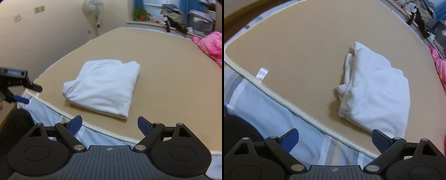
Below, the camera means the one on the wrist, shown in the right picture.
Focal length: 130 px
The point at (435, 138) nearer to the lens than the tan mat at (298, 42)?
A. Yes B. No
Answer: B
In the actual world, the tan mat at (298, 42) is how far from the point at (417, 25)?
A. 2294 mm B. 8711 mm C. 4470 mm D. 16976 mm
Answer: A
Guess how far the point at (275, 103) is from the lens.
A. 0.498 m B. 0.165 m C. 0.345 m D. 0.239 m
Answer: D
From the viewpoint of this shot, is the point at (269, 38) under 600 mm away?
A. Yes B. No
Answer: A
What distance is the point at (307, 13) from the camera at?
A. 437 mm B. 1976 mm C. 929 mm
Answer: A
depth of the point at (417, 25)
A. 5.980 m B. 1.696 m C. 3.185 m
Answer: B
